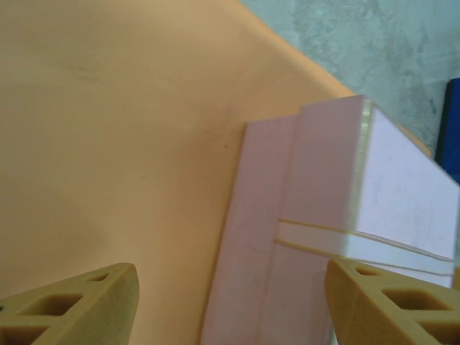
Q1. is the gift box seen at column 316, row 216 over 0.01 meters off the gripper axis? Return JSON.
A1. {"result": true}

Q2. gripper close to the paper seen at column 316, row 180: should it move right or left to back off? Return JSON.
A2. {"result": "left"}

